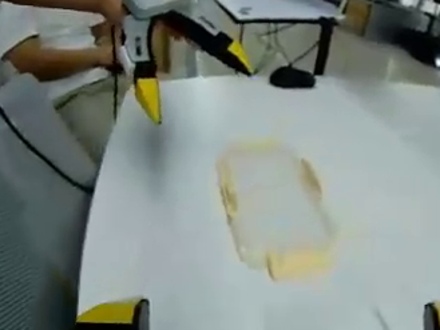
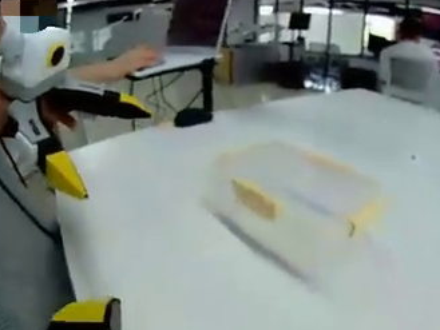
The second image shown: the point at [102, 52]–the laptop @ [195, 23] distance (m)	5.63
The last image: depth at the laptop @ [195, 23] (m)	0.81
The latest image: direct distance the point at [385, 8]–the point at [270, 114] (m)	5.44
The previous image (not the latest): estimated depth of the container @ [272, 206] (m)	0.31
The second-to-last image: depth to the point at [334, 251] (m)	0.26
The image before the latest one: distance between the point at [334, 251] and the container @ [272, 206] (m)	0.09
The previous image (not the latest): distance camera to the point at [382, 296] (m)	0.21
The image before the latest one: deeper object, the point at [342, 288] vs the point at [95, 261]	point at [95, 261]
